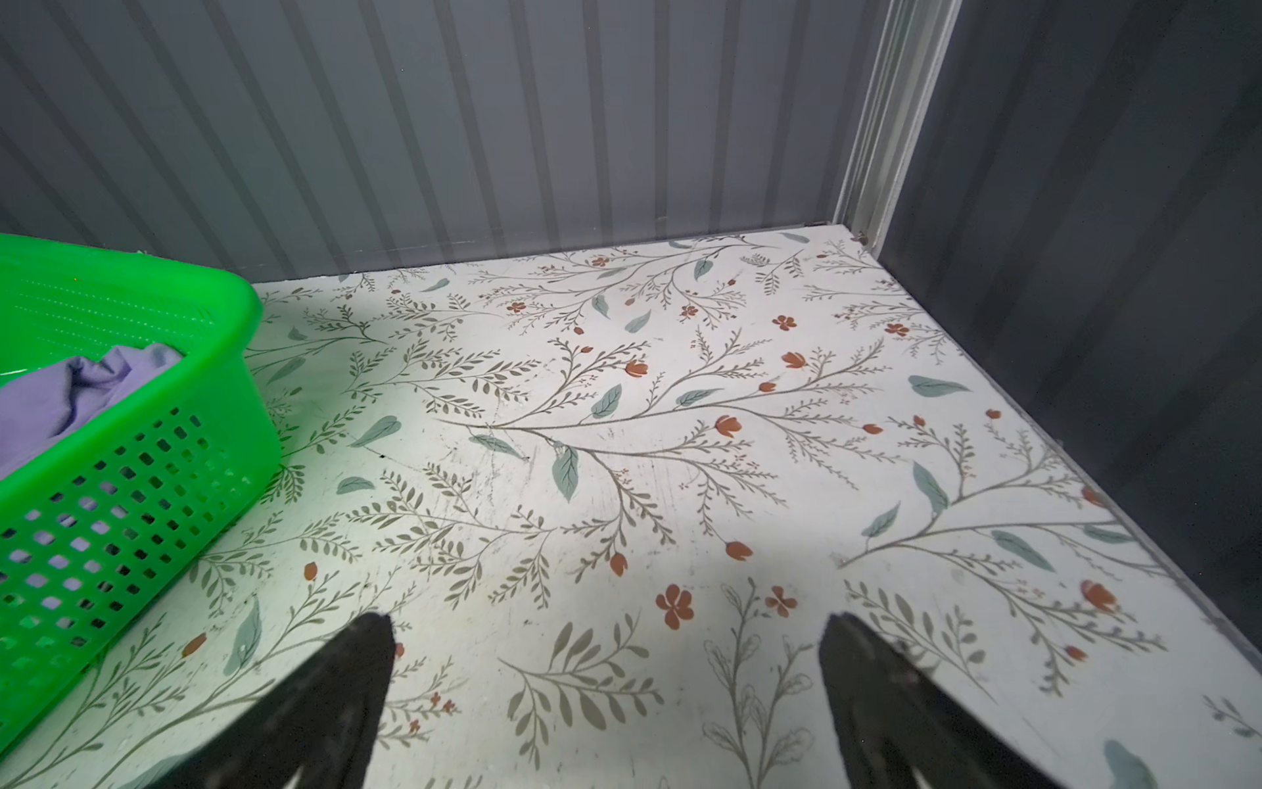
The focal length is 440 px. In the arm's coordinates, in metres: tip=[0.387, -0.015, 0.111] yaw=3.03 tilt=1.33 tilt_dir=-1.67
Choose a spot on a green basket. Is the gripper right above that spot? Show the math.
Green basket: pixel (112, 511)
Going straight down, the gripper lands at: (621, 759)
Error right in the picture ~ -0.208 m
Error up in the picture ~ 0.071 m
Picture right, in the arm's axes = (cos(yaw), sin(yaw)) = (cos(3.03), sin(3.03)) = (-0.994, 0.111)
Picture up, in the arm's axes = (-sin(yaw), cos(yaw)) = (-0.111, -0.994)
Move = error right * picture right + error up * picture up = -0.208 * (-0.994, 0.111) + 0.071 * (-0.111, -0.994) = (0.199, -0.094) m
Goal = tip + move = (0.387, -0.015) + (0.199, -0.094) = (0.586, -0.109) m
Length of the move = sqrt(0.199**2 + (-0.094)**2) = 0.220 m
Lined up (within 0.02 m)? 0.220 >= 0.02, so no
